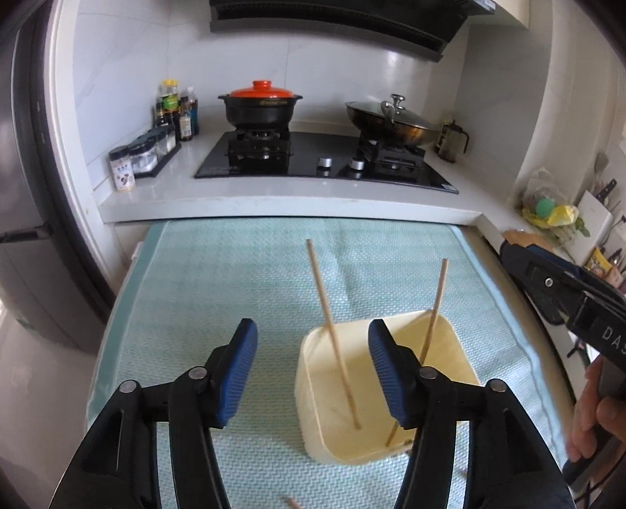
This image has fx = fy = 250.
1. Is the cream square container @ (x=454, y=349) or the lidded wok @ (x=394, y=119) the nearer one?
cream square container
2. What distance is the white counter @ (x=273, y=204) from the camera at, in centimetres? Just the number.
51
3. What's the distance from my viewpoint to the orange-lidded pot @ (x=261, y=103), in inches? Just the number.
22
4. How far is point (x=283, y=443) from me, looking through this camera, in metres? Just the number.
0.23
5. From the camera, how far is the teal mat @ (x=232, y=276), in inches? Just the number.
16
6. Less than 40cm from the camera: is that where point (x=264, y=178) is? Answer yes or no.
No
